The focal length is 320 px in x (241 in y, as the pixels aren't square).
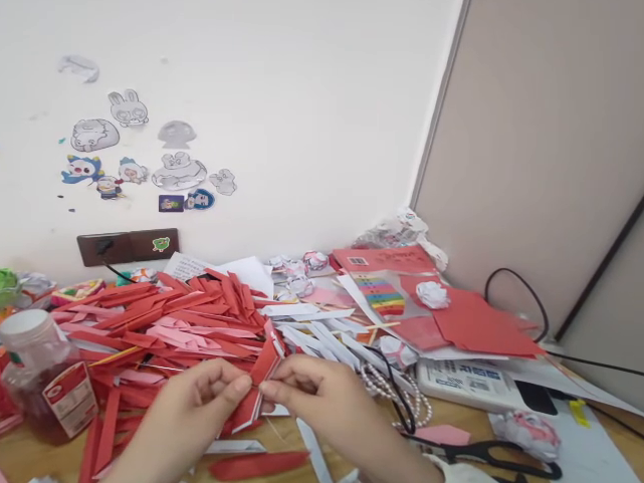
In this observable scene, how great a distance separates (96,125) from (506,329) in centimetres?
73.0

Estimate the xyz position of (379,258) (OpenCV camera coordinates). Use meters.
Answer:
(0.113, 0.042, 0.715)

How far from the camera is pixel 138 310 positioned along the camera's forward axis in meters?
0.486

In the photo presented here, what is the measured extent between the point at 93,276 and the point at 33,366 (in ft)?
0.999

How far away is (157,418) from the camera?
244 mm

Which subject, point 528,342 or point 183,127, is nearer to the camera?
point 183,127

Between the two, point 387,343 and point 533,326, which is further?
point 533,326

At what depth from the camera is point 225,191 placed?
0.568m

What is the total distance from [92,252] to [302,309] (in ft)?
1.305

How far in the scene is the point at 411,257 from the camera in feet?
2.496

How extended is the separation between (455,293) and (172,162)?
0.616 meters

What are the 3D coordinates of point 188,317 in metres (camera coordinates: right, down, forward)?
(-0.201, 0.148, 0.478)

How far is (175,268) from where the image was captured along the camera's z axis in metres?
0.586

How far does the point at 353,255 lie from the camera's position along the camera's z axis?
698 millimetres

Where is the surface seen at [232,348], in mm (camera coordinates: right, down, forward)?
(-125, 189, 452)

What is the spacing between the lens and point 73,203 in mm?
470

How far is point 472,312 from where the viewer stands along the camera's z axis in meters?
0.611

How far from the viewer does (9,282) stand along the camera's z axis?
10.39 inches

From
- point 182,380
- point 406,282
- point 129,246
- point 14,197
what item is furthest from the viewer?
point 406,282

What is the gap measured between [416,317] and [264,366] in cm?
36.6

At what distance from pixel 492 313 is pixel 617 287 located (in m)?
0.166

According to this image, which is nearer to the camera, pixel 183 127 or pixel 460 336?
pixel 183 127

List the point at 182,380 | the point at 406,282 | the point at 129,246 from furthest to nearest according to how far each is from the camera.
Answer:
the point at 406,282 > the point at 129,246 > the point at 182,380
